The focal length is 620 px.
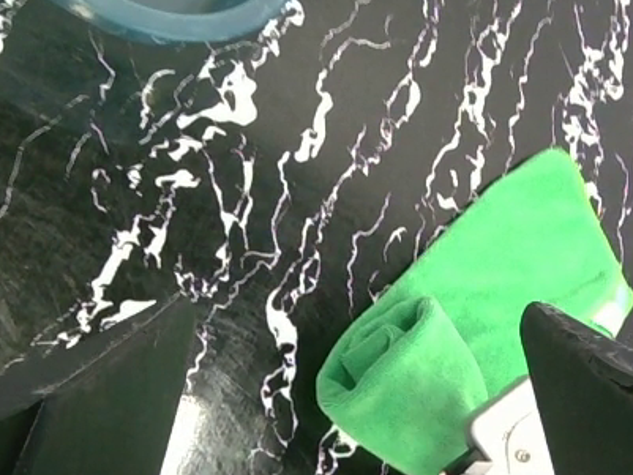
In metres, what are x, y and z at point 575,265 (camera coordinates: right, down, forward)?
(0.202, 0.022, 0.465)

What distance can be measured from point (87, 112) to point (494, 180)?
0.928 feet

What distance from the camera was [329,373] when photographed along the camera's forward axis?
359 mm

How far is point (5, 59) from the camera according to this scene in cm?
32.9

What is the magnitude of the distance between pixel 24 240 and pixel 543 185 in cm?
35.5

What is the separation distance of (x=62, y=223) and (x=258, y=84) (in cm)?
14.2

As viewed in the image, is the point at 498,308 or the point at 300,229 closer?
the point at 300,229

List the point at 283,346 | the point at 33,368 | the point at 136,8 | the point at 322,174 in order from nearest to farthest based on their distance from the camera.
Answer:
the point at 33,368 < the point at 136,8 < the point at 283,346 < the point at 322,174

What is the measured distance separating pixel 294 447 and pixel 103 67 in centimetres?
24.0

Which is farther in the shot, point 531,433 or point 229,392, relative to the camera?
point 229,392

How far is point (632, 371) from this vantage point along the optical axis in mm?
95

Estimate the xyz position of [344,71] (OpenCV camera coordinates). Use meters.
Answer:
(0.020, -0.112, 0.415)

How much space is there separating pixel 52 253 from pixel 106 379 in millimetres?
243

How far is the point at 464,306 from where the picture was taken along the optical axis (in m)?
0.420

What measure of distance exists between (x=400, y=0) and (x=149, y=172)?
22.8cm

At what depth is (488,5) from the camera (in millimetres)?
483

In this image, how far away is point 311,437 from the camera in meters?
0.364

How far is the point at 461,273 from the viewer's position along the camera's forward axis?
421 millimetres

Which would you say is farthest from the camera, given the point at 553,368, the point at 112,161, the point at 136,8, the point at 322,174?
the point at 322,174

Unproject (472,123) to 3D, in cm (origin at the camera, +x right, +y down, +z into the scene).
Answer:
(11.8, -8.6, 45.5)

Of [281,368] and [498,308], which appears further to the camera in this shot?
[498,308]

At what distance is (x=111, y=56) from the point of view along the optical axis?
0.352 meters

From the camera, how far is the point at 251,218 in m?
0.371
